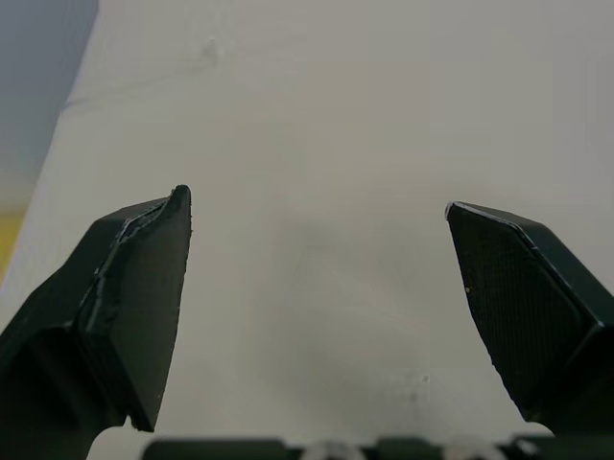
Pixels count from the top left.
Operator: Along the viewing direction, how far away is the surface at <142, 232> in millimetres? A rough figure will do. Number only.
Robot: 68
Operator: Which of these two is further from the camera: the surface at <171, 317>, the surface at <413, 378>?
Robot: surface at <413, 378>
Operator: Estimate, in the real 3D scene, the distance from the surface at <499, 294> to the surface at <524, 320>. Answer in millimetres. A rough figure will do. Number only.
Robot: 8
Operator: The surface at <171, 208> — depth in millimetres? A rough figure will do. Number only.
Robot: 84
